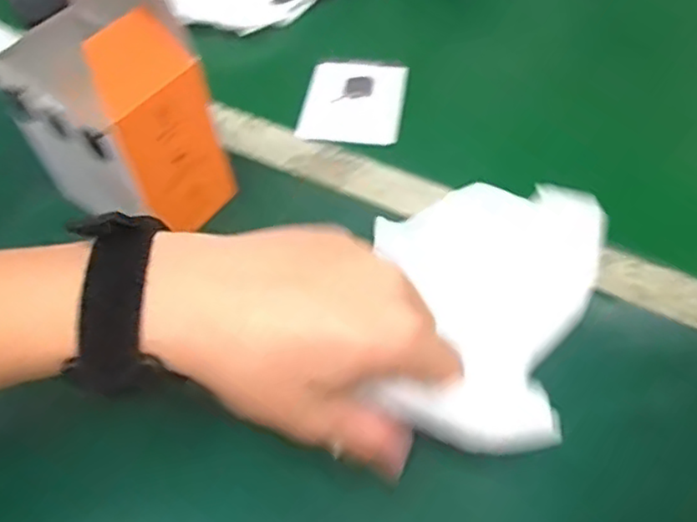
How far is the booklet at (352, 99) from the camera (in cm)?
51.8
